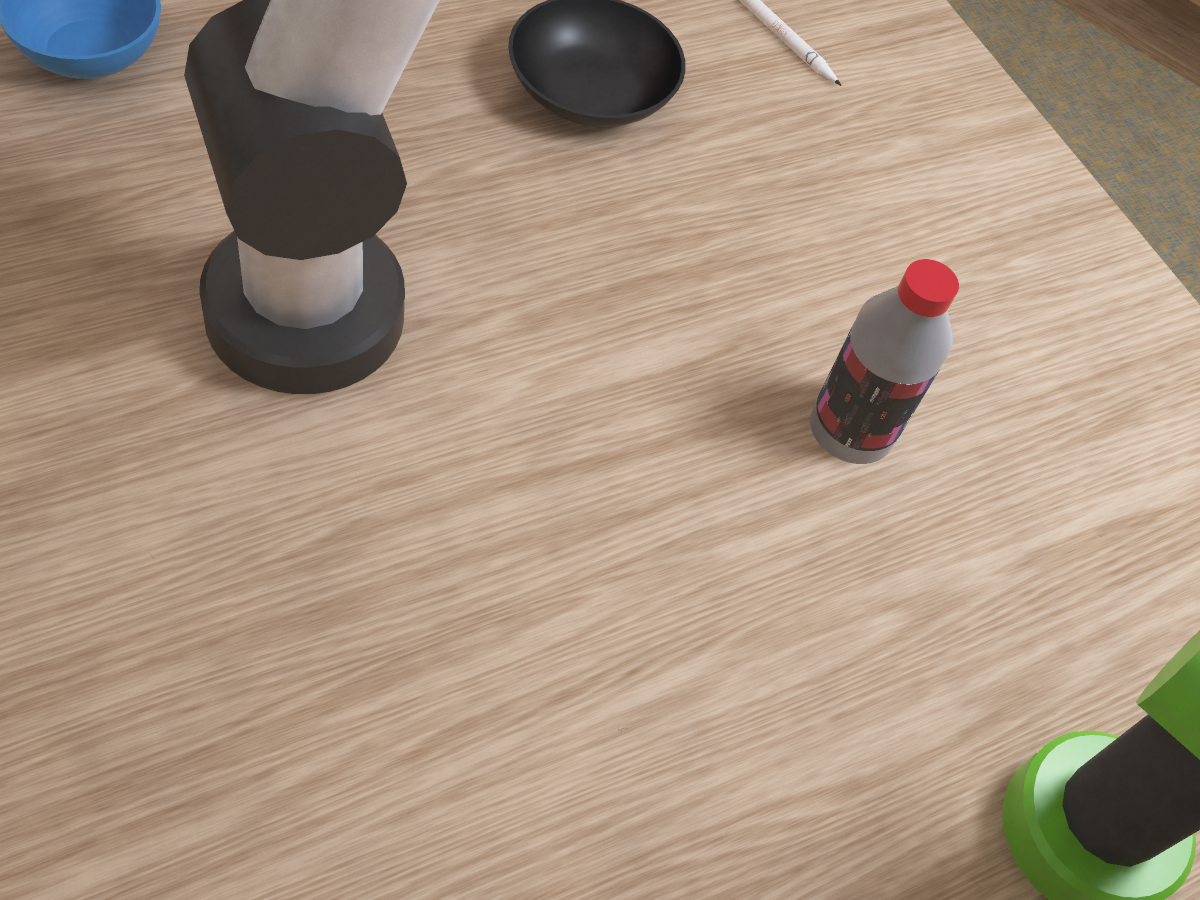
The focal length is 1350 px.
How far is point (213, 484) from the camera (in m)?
0.762
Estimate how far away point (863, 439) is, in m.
0.812
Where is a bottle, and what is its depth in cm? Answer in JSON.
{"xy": [886, 365], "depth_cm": 75.4}
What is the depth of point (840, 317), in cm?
89.7
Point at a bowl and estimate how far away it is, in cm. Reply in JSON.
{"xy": [81, 33], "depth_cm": 93.2}
